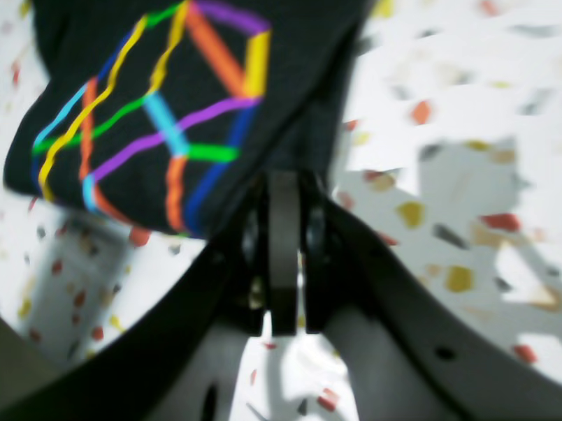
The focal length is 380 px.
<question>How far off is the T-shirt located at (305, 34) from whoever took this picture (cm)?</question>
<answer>19.6 cm from the camera.</answer>
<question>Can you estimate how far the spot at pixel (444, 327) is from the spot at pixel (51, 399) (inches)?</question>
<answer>Around 2.3 in, point to point.</answer>
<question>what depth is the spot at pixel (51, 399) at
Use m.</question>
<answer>About 0.051 m.</answer>
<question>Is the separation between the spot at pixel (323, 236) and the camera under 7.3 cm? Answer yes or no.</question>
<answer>no</answer>
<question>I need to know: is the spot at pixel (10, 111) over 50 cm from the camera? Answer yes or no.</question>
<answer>no</answer>
